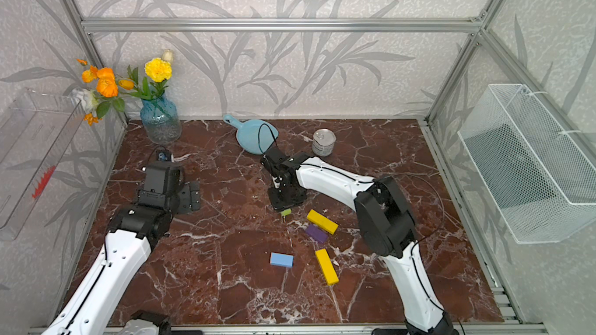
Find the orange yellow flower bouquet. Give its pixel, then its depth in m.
(110, 92), 0.809 m
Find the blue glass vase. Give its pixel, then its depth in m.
(161, 119), 1.073 m
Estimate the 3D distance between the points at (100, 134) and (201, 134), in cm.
34.4
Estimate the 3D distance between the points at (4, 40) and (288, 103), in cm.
84.5
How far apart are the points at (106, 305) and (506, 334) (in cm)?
90.3
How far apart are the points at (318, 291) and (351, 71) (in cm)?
71.7
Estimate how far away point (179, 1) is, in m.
0.925
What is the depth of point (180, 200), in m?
0.712
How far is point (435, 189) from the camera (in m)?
1.037
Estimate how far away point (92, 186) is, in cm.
107.0
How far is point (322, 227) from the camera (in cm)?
94.1
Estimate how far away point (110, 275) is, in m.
0.467
